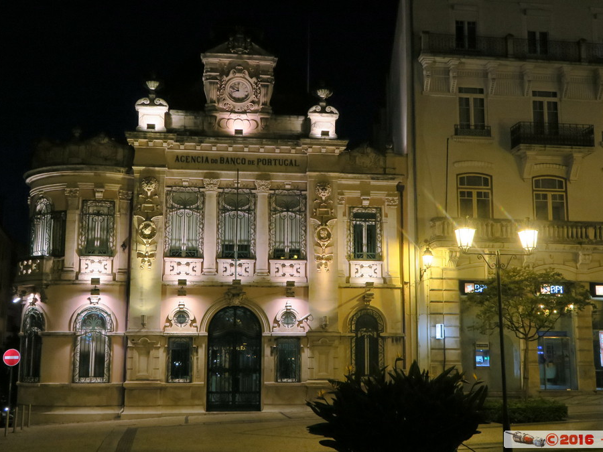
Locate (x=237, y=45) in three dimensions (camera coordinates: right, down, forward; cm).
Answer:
(-261, -738, 3102)

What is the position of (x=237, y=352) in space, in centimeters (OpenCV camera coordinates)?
(-253, 500, 3000)

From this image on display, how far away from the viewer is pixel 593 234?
30.6 meters

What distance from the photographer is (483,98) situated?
106 ft

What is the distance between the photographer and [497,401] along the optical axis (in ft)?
79.0

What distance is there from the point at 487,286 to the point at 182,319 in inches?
464

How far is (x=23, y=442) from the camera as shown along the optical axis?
21904 millimetres

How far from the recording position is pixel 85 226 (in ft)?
99.4

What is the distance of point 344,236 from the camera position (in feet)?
102

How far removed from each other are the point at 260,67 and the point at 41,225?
10955mm

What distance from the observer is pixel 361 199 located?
31.5 metres

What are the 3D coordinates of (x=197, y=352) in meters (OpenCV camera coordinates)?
(-4.02, 4.92, 29.52)

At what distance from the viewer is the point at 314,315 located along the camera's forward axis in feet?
98.3

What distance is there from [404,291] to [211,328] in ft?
26.1

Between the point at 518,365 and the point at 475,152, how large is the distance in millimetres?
8926

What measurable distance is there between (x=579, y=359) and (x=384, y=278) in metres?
8.39

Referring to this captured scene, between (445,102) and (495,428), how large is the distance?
15114 millimetres

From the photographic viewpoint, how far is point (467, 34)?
32697 millimetres

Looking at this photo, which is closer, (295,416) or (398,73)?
(295,416)
